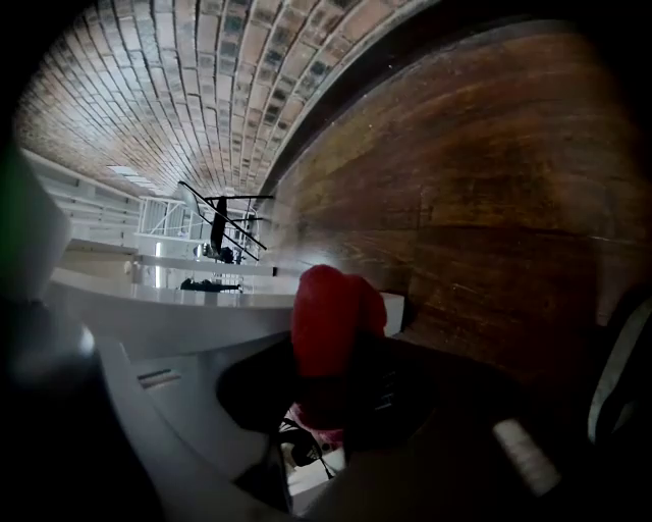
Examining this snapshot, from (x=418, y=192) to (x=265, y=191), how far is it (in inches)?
54.28

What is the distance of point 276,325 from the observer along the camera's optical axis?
4.02 inches

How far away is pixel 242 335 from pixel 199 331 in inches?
1.47

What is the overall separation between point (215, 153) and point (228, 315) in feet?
3.450

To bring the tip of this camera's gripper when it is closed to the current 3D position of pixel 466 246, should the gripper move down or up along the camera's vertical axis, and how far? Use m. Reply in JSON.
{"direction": "up", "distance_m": 0.064}

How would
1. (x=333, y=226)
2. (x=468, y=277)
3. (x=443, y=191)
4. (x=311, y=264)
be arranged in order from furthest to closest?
1. (x=311, y=264)
2. (x=333, y=226)
3. (x=443, y=191)
4. (x=468, y=277)

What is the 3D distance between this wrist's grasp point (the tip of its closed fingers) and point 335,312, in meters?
0.034

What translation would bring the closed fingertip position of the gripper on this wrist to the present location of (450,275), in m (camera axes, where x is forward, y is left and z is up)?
(0.048, -0.151, 0.030)

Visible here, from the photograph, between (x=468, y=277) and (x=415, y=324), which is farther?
(x=415, y=324)

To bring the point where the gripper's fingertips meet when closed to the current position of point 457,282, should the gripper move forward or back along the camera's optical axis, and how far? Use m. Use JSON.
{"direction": "forward", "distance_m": 0.040}

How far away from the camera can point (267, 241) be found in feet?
3.621

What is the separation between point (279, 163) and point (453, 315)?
3.212 feet

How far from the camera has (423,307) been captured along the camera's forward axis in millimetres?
179

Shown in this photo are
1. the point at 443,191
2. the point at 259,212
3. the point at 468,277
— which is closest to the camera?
the point at 468,277

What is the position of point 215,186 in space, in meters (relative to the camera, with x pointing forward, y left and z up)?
(1.228, 1.130, 0.692)

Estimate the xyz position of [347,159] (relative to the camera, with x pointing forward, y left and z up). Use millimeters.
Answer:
(350, -45, 245)

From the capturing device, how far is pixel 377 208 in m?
0.261

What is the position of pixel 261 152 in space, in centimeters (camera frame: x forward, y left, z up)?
(68.1, 36.4, 54.9)

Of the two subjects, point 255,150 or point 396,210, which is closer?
point 396,210

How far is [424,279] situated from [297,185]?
647mm

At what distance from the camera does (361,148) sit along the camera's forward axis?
1.018ft

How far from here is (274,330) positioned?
10.1 cm

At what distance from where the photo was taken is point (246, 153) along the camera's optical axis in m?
0.691

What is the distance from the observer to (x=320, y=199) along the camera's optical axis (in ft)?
1.478

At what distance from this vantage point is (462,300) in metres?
0.140

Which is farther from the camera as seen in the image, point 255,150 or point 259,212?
point 259,212

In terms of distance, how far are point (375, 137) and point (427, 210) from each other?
21.5 cm
